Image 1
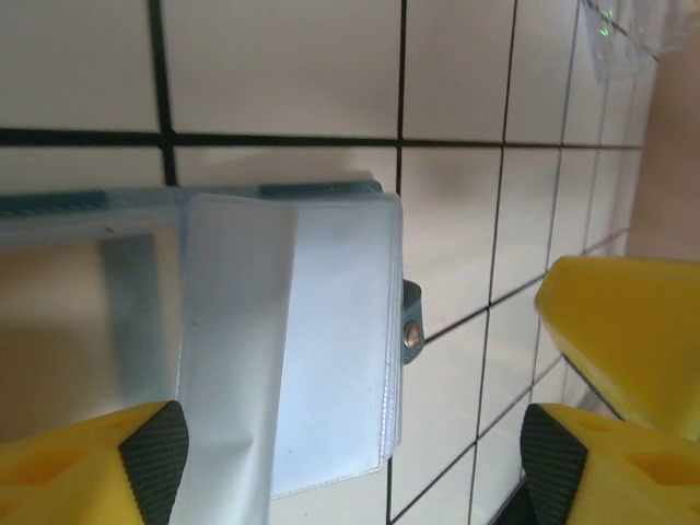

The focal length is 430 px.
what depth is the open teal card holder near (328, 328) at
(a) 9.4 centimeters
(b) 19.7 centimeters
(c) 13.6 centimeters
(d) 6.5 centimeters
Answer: (c) 13.6 centimeters
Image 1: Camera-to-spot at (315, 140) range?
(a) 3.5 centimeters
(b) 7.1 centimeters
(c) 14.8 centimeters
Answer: (c) 14.8 centimeters
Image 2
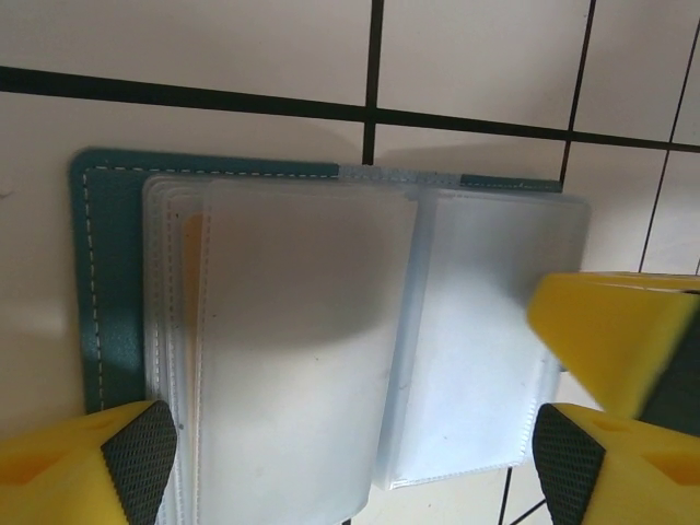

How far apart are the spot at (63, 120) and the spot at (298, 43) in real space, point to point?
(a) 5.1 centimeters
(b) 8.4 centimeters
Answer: (a) 5.1 centimeters
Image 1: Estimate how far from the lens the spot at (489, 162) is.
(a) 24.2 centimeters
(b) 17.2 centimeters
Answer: (a) 24.2 centimeters
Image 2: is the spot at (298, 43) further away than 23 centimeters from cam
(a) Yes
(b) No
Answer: (b) No
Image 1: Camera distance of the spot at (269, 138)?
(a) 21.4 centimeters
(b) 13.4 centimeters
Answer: (b) 13.4 centimeters
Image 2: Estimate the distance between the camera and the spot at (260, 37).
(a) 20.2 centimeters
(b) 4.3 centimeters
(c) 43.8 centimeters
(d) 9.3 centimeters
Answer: (d) 9.3 centimeters
